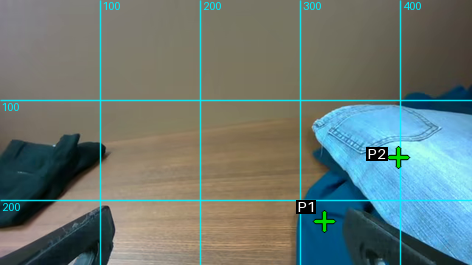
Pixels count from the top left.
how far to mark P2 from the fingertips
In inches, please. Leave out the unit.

10.6

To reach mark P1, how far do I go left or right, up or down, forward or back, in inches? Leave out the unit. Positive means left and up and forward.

(-4.2, -5.6, +5.6)

